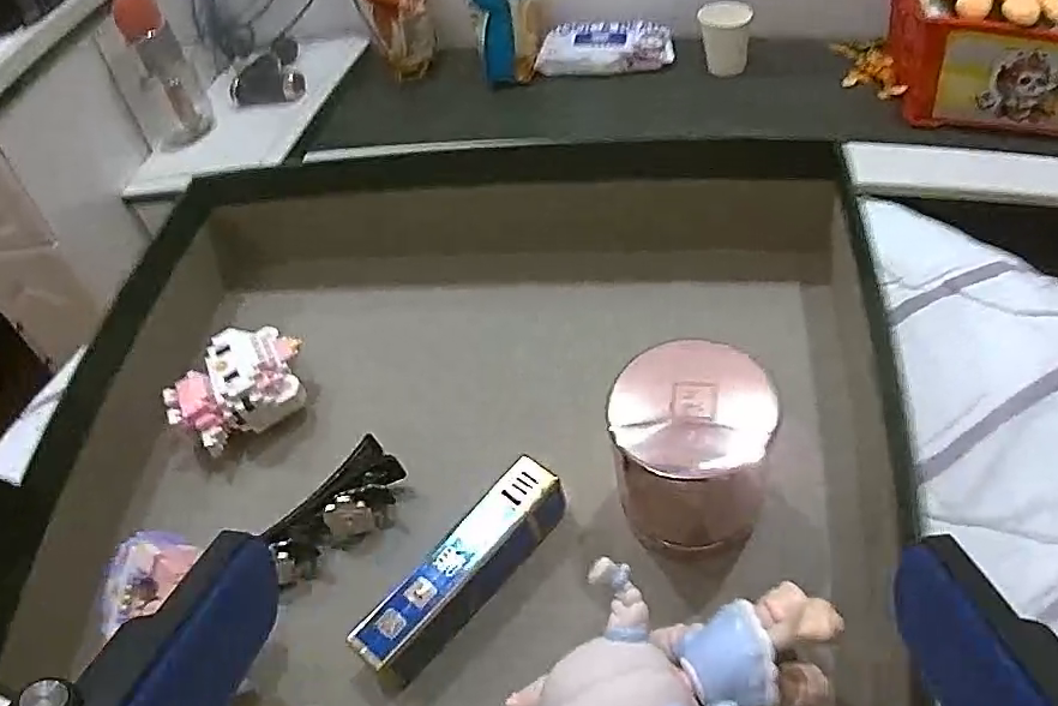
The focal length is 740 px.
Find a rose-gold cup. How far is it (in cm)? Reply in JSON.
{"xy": [691, 411], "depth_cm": 19.4}
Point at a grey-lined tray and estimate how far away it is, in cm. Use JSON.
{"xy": [464, 318], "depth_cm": 29.9}
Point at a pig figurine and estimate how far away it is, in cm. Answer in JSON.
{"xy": [638, 704], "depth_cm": 15.8}
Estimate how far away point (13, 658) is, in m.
0.178
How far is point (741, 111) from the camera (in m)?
0.930
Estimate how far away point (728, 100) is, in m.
0.951
